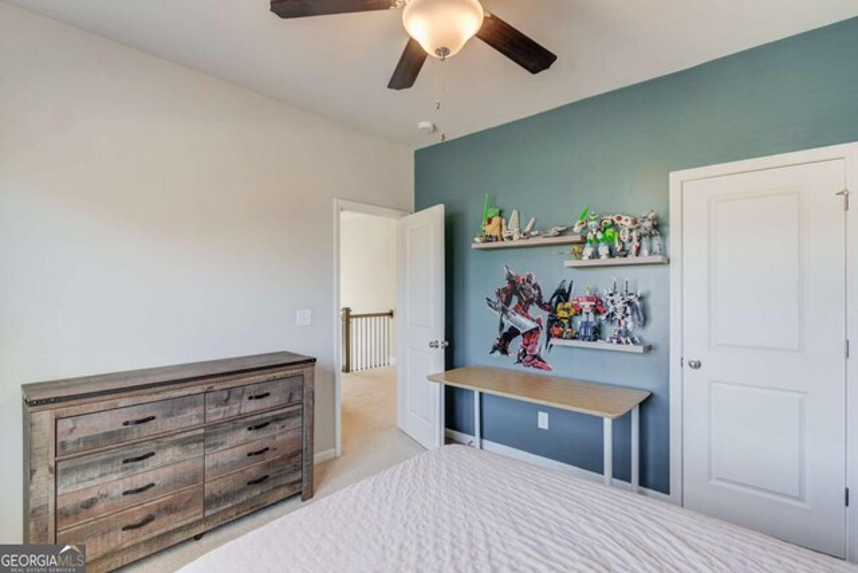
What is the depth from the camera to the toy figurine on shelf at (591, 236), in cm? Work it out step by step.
Edge pixels: (586, 206), (594, 258)
Actual size across the line of sight ≈ 35.9 cm
Size in pixels = √((594 - 586)² + (258 - 206)²) = 53 px
Focal length ≈ 410 px
Depth = focal length · actual size / size in pixels = 410 · 35.9 / 53 = 277.7 cm
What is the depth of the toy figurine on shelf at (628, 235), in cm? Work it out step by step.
Edge pixels: (625, 214), (629, 256)
Actual size across the line of sight ≈ 27.5 cm
Size in pixels = √((629 - 625)² + (256 - 214)²) = 42 px
Depth = focal length · actual size / size in pixels = 410 · 27.5 / 42 = 268.5 cm
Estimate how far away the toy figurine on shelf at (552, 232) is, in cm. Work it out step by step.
Edge pixels: (536, 233), (569, 229)
Actual size across the line of sight ≈ 24.7 cm
Size in pixels = √((569 - 536)² + (233 - 229)²) = 33 px
Depth = focal length · actual size / size in pixels = 410 · 24.7 / 33 = 306.9 cm
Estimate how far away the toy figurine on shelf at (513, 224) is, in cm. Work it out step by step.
Edge pixels: (513, 208), (516, 240)
Actual size across the line of sight ≈ 25.2 cm
Size in pixels = √((516 - 513)² + (240 - 208)²) = 32 px
Depth = focal length · actual size / size in pixels = 410 · 25.2 / 32 = 322.9 cm
